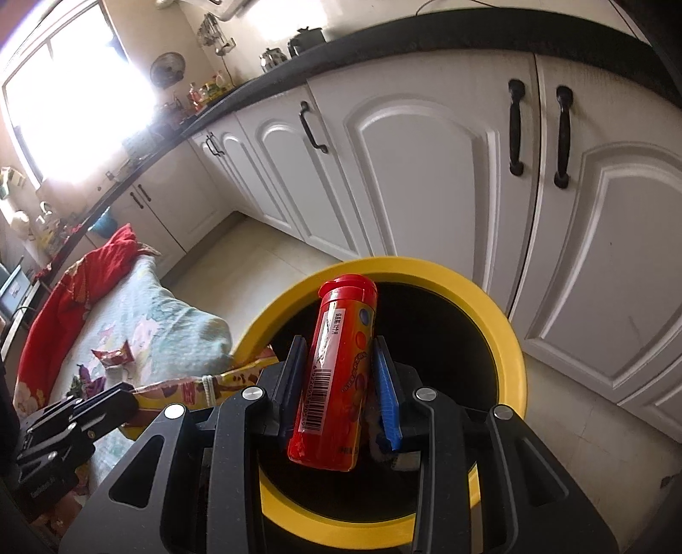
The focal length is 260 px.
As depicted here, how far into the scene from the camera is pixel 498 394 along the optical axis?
0.537 ft

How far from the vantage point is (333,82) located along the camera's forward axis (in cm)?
35.5

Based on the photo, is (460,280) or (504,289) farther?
(504,289)

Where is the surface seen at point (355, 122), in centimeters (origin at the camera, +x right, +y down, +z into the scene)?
(2.9, -27.8, 40.3)

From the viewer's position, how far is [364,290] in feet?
0.410

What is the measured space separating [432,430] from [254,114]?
77.3 cm

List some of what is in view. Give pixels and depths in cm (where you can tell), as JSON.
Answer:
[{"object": "red candy tube", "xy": [337, 375], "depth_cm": 10.1}, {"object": "red wrapper", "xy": [113, 356]}, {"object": "yellow-rimmed bin", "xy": [514, 362], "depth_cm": 15.7}]

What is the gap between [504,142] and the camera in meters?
0.245

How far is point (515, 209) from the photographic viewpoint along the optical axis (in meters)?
0.304

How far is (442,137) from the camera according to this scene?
31.1 cm

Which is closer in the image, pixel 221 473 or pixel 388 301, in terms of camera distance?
pixel 221 473

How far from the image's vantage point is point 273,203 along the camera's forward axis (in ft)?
3.241

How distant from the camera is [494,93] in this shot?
0.204m

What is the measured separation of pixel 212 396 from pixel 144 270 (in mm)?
384

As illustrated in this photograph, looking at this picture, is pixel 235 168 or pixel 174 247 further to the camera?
pixel 174 247

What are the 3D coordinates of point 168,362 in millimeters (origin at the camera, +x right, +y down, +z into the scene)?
(-171, 83, 211)

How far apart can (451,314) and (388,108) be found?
1.024 ft

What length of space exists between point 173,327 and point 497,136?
1.494 ft
